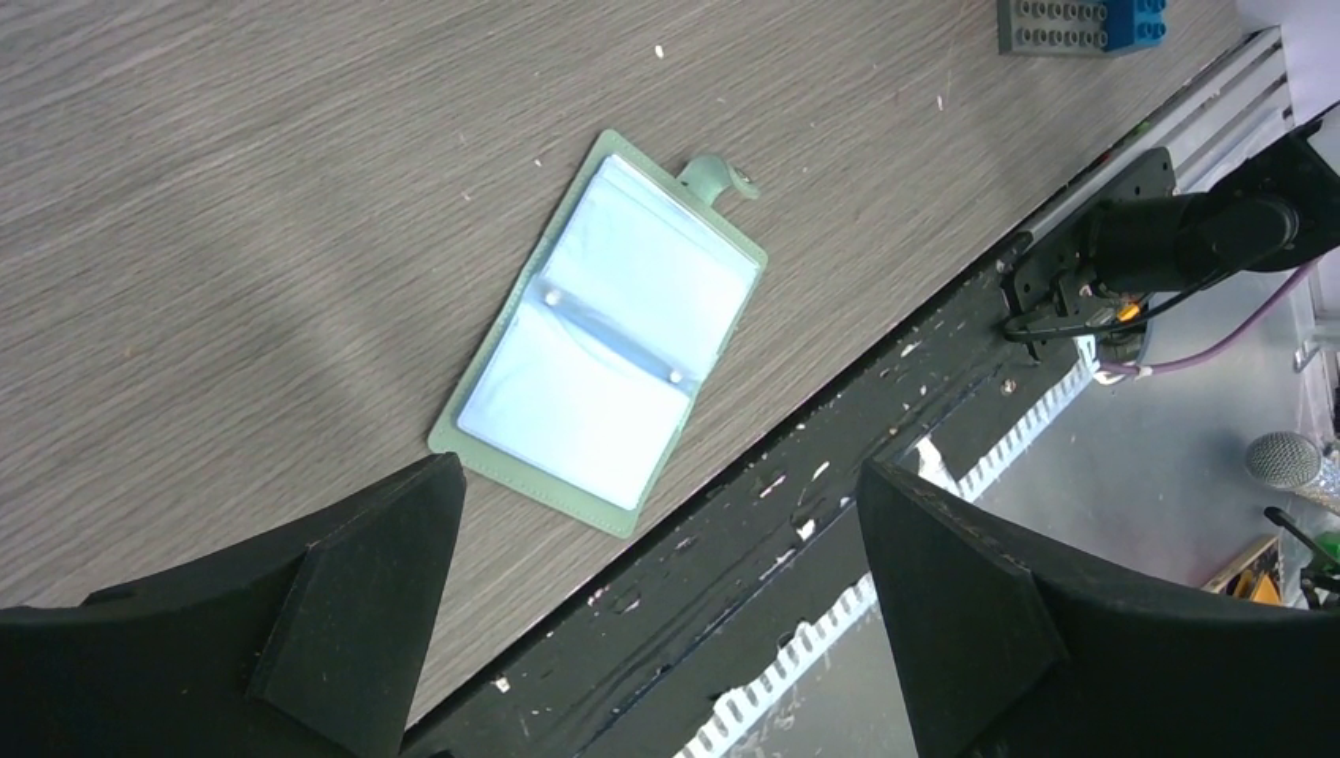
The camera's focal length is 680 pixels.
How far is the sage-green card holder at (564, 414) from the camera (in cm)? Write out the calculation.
Actual size ≈ 17.2 cm
Edges: (526, 493), (692, 160)
Size in the image = √((692 − 526)² + (493 − 160)²) = 372 px
Distance = focal length × actual size / size in the image = 680 × 17.2 / 372 = 31.4 cm
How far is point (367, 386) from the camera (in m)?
0.268
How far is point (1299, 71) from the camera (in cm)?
59.2
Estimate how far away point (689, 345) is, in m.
0.323
